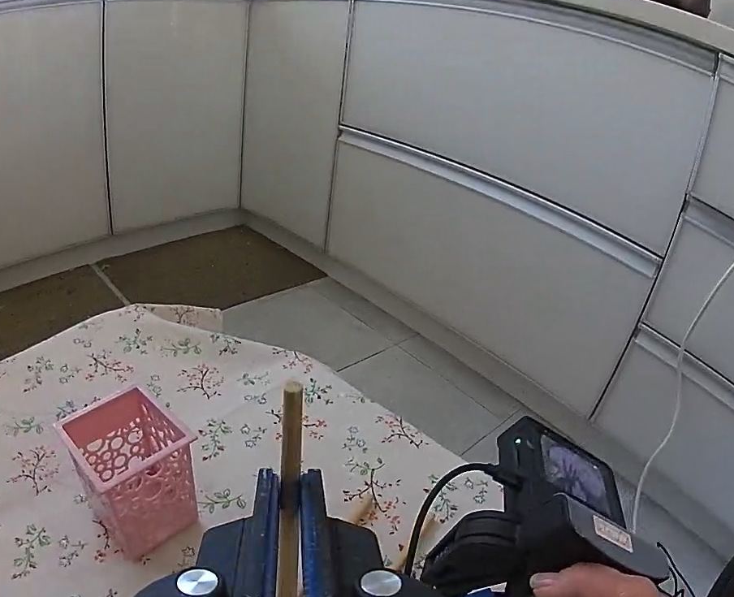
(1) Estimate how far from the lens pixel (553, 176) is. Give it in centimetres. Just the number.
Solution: 77.8
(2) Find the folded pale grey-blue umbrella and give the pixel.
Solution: not in view
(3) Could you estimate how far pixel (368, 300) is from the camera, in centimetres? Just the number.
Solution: 124.0
